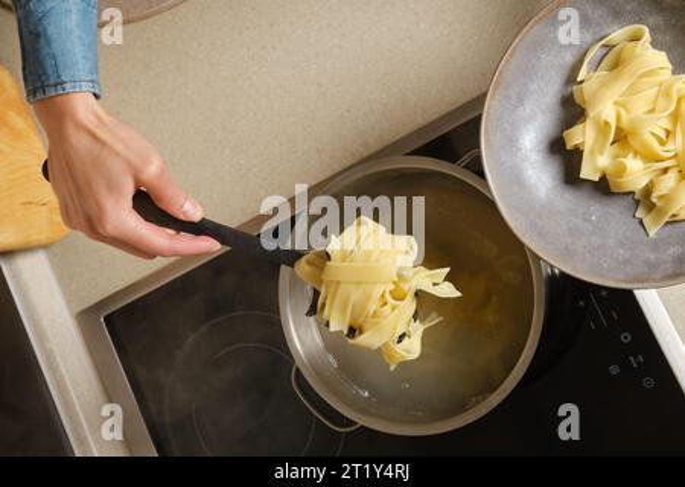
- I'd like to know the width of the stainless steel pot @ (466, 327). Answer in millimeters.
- roughly 220 millimetres
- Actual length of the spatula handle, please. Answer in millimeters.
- roughly 200 millimetres
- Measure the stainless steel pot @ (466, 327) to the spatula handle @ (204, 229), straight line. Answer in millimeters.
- roughly 249 millimetres
